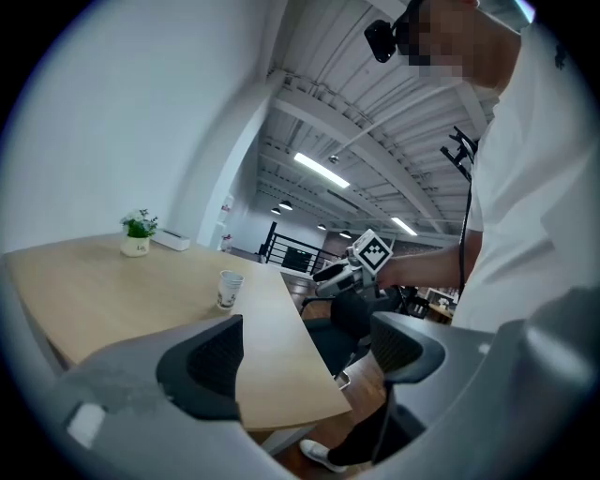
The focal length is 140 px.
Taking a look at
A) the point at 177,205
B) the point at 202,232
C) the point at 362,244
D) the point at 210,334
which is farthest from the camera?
the point at 202,232

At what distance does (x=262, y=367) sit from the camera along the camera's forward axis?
0.236 meters

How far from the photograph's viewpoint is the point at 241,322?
9.6cm

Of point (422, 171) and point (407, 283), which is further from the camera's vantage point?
point (422, 171)

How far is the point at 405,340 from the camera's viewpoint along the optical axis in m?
0.061

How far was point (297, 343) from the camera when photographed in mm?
361

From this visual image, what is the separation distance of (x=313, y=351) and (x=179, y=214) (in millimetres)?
1409

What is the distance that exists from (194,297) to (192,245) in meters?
0.648

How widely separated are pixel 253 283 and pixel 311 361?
0.472m

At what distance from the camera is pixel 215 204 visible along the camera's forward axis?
1238 mm

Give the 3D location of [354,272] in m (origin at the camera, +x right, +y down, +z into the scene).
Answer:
(0.111, 0.066, 0.283)

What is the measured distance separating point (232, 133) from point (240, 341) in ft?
5.193

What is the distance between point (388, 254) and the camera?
0.267 m

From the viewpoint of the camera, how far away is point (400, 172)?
5.565 ft

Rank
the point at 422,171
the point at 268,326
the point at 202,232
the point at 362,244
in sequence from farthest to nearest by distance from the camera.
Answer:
the point at 422,171 > the point at 202,232 > the point at 268,326 > the point at 362,244

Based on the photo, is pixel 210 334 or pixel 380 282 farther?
pixel 380 282

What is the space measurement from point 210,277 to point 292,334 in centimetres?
41.8

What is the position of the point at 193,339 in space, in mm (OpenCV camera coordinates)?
(-57, 53, 55)

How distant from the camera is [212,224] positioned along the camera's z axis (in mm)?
1326

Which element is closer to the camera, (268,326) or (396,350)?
(396,350)

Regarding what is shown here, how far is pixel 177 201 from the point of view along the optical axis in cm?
93.2

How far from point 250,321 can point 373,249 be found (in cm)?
39.6

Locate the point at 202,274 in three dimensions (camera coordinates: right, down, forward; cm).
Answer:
(-43.3, 14.7, 54.0)
